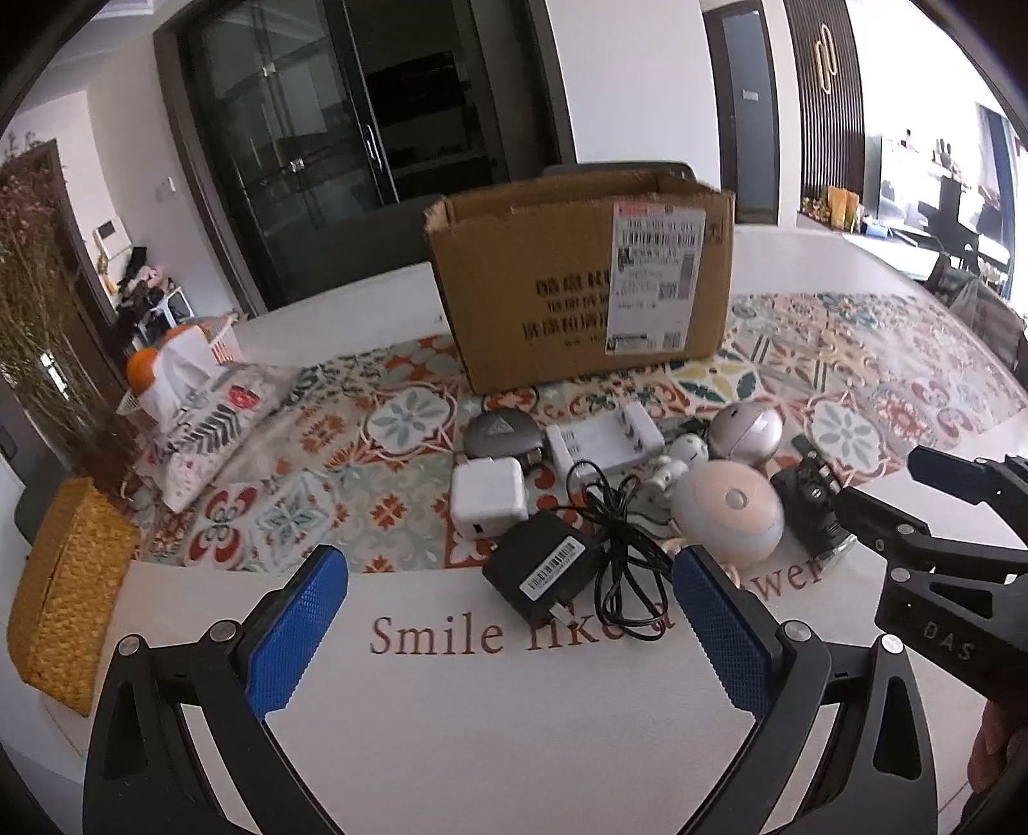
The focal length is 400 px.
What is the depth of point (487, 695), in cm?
17.8
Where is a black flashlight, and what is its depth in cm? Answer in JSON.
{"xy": [813, 508], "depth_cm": 18.5}
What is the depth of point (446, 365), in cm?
40.2
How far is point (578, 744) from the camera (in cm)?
15.0
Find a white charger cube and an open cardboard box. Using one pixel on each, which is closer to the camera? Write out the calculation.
White charger cube: at (488, 495), depth ≈ 23.8 cm
Open cardboard box: at (578, 283), depth ≈ 27.8 cm
Depths: 23.8 < 27.8
Closer: white charger cube
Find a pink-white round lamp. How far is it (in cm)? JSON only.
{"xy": [732, 508], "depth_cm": 18.7}
